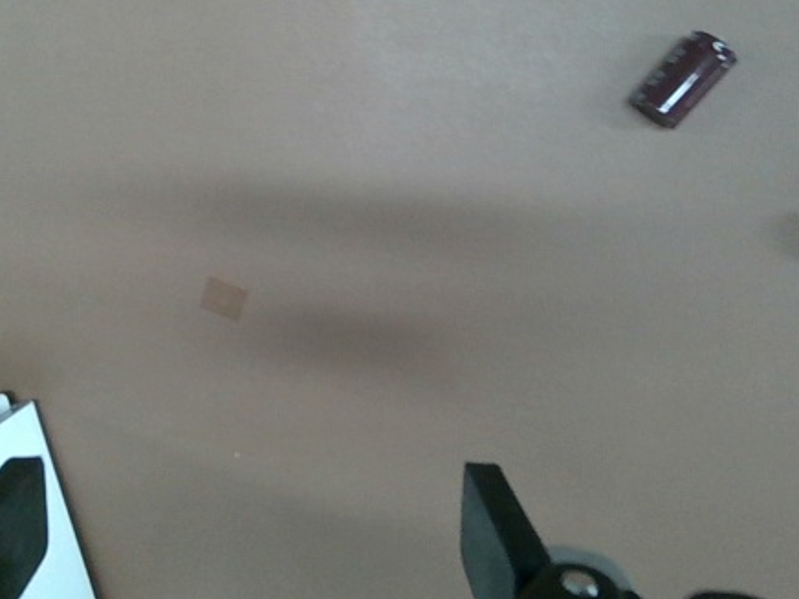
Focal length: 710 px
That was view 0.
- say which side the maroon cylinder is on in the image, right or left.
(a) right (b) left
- a
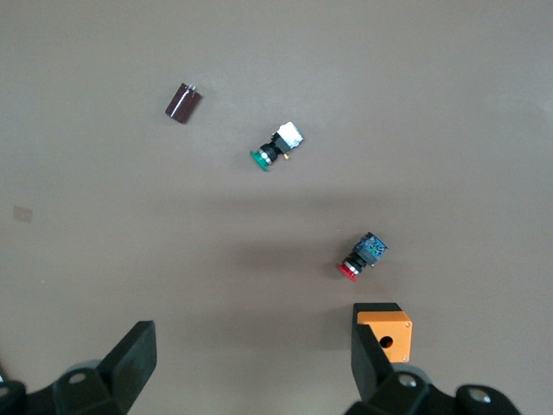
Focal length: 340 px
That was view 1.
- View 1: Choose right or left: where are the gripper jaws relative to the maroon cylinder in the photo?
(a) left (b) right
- b
